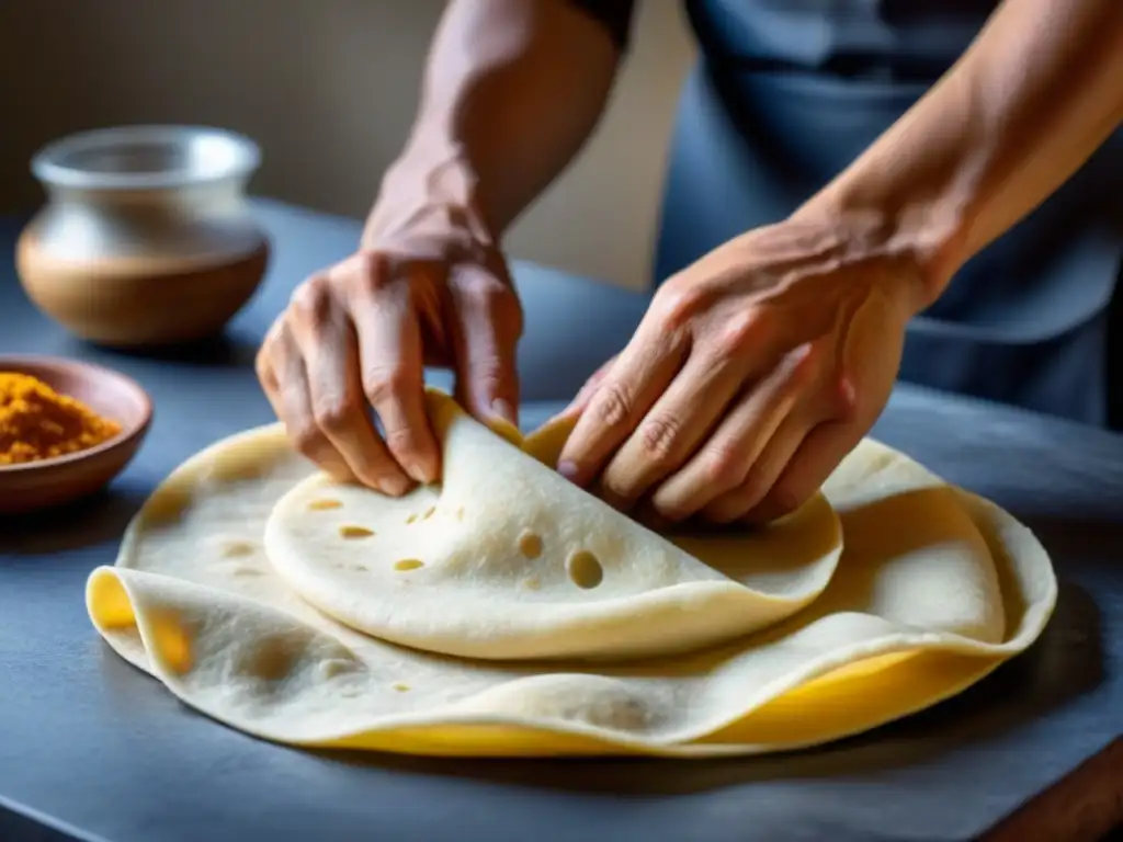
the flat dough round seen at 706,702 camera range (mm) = 835
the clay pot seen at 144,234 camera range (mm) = 1156
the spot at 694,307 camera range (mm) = 931
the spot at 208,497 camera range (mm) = 999
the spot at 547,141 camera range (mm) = 1234
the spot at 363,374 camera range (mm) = 978
